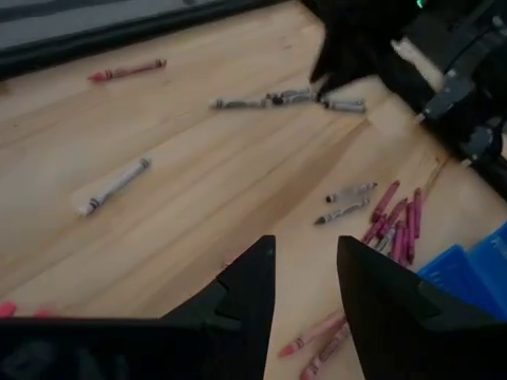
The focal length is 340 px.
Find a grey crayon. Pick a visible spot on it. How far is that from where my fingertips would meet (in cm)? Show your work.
Where the fingertips would meet: at (309, 252), depth ≈ 11.0 cm
Grey crayon: at (96, 202), depth ≈ 29.9 cm
Ahead = object depth - fingertip depth = 29.9 - 11.0 = 18.9 cm
Right of the fingertips ≈ -16.9 cm
Down from the fingertips ≈ -1.1 cm
Total distance = √(ahead² + right² + down²) = √(18.9² + (-16.9)² + (-1.1)²) = 25.4 cm
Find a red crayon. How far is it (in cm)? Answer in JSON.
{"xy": [102, 75], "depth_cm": 36.5}
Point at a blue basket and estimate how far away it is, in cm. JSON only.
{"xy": [506, 278], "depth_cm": 47.5}
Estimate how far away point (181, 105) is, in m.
0.395
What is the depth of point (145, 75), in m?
0.395
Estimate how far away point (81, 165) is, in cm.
31.5
